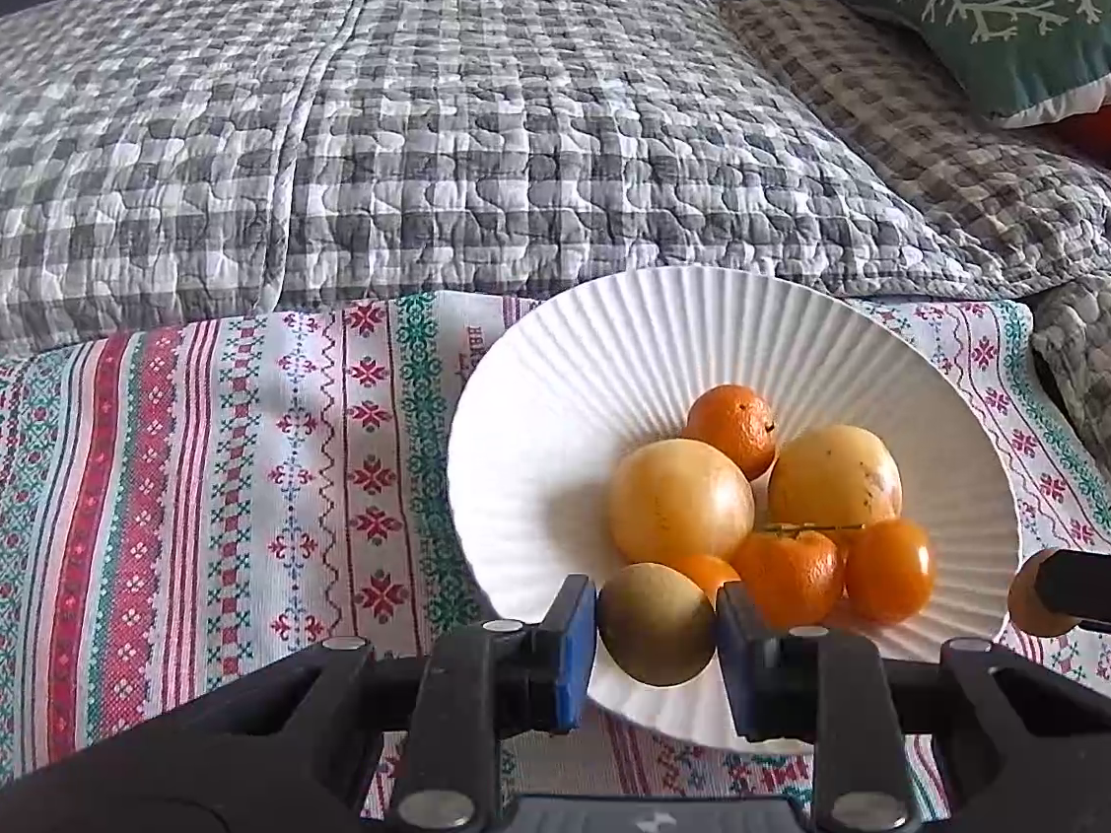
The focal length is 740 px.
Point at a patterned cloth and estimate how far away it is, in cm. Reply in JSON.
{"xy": [120, 524], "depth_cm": 22.6}
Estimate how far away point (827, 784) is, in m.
0.066
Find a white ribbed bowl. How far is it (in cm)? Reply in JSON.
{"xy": [602, 373], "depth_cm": 29.1}
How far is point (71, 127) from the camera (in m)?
0.283
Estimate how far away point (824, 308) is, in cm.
32.1
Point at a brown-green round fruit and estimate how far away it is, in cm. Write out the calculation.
Pixel: (657, 617)
Opposite edges: (617, 662), (695, 584)
Span in pixels = sqrt((695 - 617)^2 + (662 - 584)^2) = 110 px
True span: about 2.3 cm
Distance from the camera = focal length * true span / span in pixels = 740 * 2.3 / 110 = 15.5 cm
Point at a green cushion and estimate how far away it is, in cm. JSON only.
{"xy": [1051, 22], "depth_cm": 41.1}
